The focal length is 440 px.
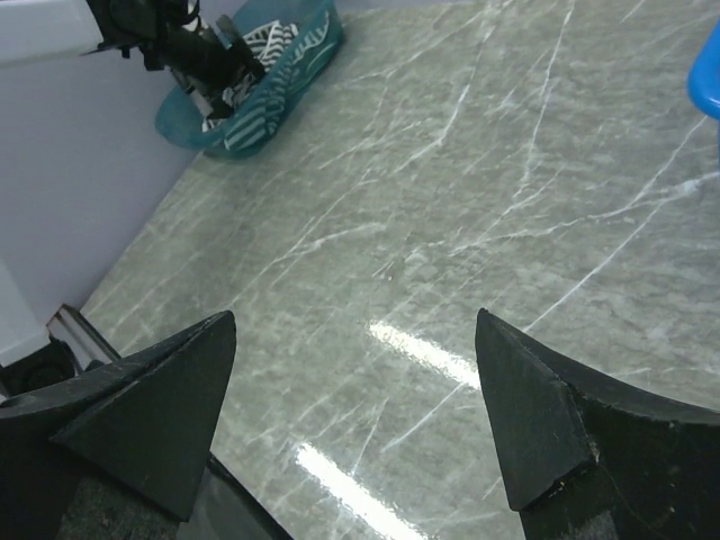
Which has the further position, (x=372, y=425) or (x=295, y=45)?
(x=295, y=45)

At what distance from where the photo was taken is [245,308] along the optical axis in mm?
552

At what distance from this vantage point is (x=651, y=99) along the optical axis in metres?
0.435

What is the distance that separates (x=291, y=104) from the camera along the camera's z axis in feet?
2.362

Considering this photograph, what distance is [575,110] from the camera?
470 mm

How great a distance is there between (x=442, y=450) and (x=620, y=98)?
39.3 centimetres

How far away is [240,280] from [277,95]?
30.9 cm

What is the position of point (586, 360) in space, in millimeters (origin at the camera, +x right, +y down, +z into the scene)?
(173, 73, 349)

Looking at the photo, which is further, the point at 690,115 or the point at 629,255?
the point at 690,115

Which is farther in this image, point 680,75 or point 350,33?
point 350,33

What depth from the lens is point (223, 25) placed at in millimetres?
655

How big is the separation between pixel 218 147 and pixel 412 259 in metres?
0.411

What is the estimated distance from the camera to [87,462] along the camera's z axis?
72 millimetres

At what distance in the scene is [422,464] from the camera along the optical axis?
1.207 ft

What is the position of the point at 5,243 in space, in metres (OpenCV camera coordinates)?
(-0.562, -0.038, 0.674)

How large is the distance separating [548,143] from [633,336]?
8.83 inches

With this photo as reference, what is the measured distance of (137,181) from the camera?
786 millimetres

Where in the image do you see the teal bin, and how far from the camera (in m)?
[287, 90], 0.703 m
